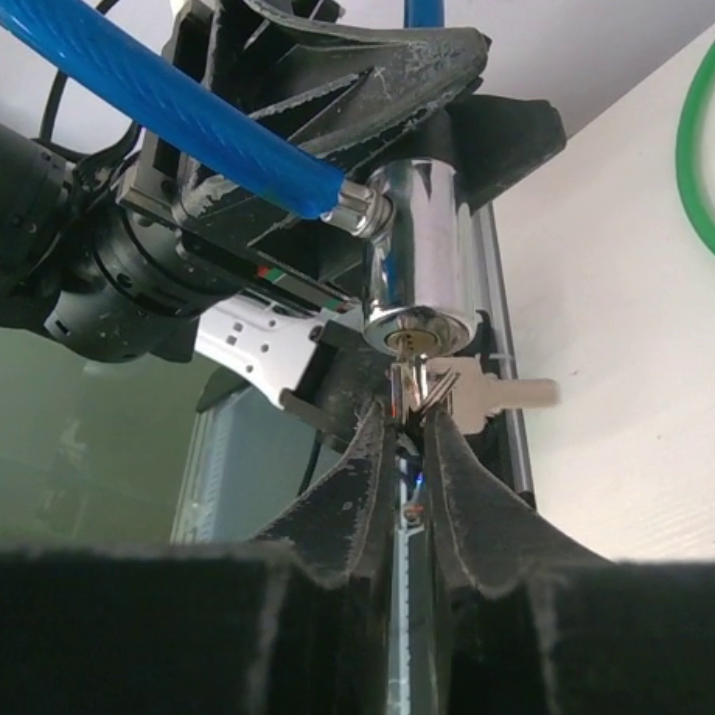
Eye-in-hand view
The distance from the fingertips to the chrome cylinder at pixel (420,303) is 3cm.
